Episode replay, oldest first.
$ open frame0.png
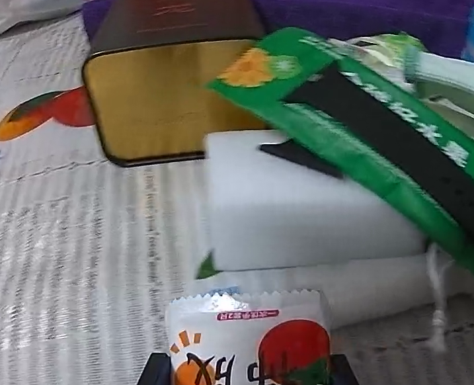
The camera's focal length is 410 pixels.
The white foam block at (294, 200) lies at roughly 0.129 meters from the camera.
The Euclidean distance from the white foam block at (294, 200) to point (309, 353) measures 0.049 meters.
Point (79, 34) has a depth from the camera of 0.330 meters.
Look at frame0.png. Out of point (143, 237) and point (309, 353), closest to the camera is point (309, 353).
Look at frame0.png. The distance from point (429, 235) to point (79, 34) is 0.334 meters.
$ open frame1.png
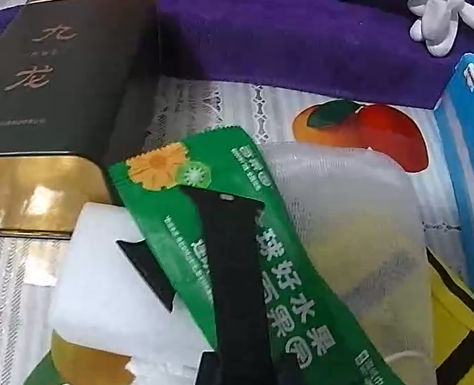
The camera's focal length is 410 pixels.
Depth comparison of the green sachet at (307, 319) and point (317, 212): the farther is point (317, 212).
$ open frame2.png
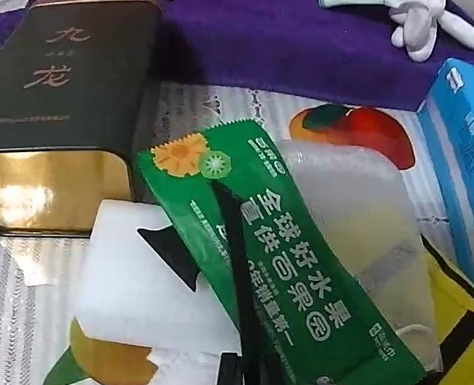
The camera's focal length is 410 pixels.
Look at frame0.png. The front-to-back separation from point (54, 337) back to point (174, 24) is 0.039 meters.
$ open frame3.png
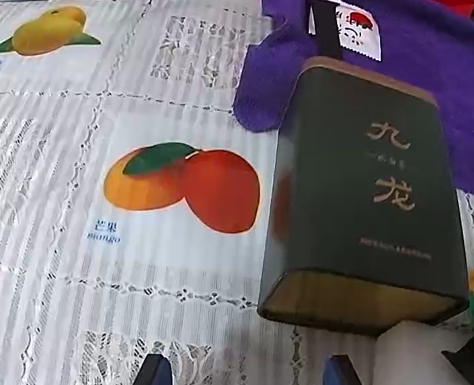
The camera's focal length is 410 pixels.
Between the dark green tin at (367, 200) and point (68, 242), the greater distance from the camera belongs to point (68, 242).
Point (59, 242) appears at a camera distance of 0.184 meters.
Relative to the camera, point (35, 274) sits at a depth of 0.173 meters.
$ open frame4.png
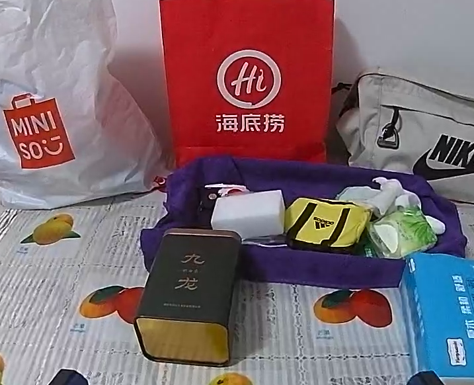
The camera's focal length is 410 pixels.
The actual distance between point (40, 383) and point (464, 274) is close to 0.418 meters.
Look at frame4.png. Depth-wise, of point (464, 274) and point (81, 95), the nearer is point (464, 274).
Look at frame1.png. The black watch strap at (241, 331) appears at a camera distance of 0.111 meters.
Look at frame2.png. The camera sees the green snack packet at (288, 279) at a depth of 0.136 meters.
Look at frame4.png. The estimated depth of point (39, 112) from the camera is 0.449 meters.
